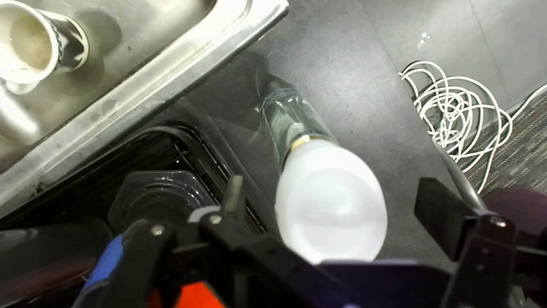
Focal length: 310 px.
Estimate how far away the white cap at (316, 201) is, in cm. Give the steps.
True span ~ 4.9 cm
Opposite edges: (276, 204), (383, 198)
Span in the image = sqrt((383 - 276)**2 + (204 - 198)**2) = 107 px
Depth = focal length * true span / span in the image = 310 * 4.9 / 107 = 14.2 cm
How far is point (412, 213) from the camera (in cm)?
41.1
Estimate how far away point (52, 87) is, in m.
0.427
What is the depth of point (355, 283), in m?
0.085
